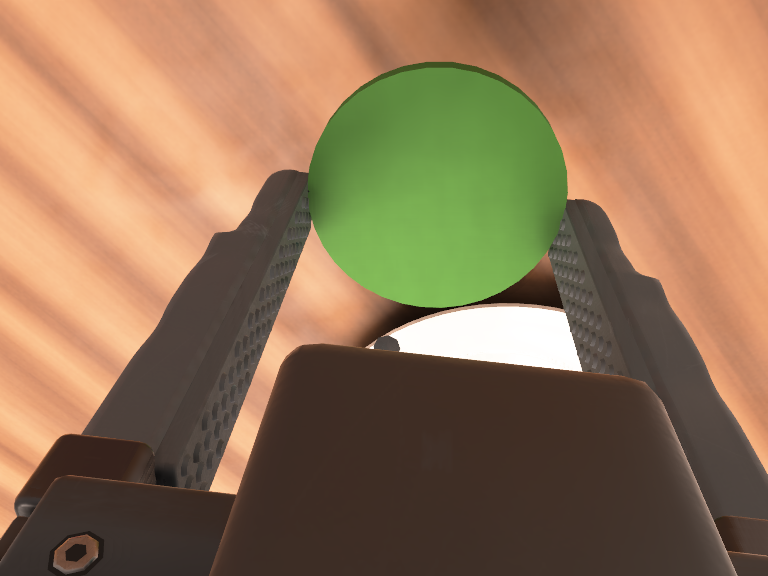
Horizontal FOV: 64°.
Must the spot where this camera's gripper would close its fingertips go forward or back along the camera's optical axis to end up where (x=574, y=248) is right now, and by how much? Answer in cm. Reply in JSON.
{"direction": "back", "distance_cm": 2.3}

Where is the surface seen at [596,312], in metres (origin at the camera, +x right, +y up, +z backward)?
(0.042, -0.005, -0.123)

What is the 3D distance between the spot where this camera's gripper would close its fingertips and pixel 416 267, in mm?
15

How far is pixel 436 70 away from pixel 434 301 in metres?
0.06

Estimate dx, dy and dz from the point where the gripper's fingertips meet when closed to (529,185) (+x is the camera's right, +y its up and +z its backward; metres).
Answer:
(0.023, 0.005, 0.013)

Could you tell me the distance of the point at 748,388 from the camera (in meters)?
0.28

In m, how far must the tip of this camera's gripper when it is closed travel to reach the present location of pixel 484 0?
0.08

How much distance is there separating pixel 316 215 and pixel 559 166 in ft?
0.21

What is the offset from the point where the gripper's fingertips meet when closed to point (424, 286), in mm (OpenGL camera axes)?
(-2, -20, -6)

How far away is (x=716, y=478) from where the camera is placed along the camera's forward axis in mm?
83

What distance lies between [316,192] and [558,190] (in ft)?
0.20

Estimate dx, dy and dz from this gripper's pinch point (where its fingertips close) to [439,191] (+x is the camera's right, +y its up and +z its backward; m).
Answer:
(0.001, 0.004, 0.010)

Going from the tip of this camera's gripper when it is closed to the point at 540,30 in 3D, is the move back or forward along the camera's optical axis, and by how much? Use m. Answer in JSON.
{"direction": "forward", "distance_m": 0.038}

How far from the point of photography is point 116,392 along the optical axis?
0.09m

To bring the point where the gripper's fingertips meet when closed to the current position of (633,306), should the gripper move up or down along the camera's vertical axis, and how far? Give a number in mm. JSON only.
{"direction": "down", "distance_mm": 24}

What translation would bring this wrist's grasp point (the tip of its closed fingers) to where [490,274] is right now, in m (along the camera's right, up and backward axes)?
(0.016, -0.016, -0.002)

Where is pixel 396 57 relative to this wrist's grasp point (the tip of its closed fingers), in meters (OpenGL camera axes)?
(-0.009, 0.059, -0.046)

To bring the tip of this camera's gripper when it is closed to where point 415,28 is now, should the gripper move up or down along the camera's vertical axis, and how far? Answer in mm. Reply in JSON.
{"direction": "up", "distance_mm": 67}

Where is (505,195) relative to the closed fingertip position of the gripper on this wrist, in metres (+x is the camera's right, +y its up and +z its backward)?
(0.018, 0.003, 0.011)

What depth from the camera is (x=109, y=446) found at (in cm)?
7.7
